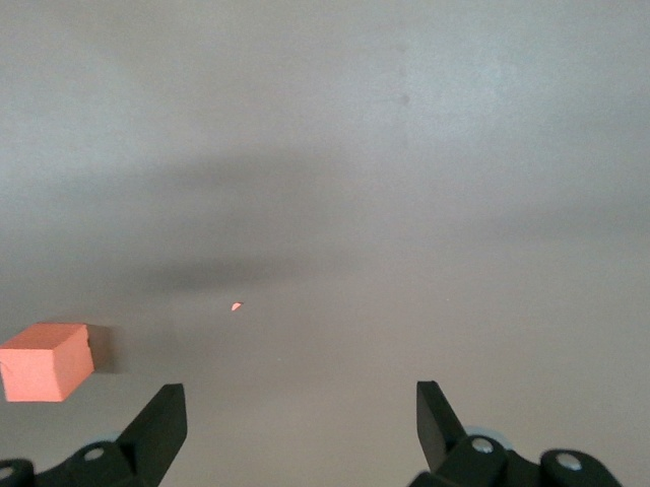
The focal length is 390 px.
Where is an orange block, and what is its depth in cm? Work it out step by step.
Location: (46, 361)
Edge pixels: (46, 323), (46, 401)
Span in the image = 401 - 323 = 78 px
Physical span ≈ 8.8 cm
Distance from the camera = focal length × physical span / span in the image = 390 × 8.8 / 78 = 44.0 cm
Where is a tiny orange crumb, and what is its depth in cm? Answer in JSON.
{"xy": [236, 305], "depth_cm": 45.2}
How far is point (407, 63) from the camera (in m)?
0.38
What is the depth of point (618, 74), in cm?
38.0
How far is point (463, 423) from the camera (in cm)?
49.6
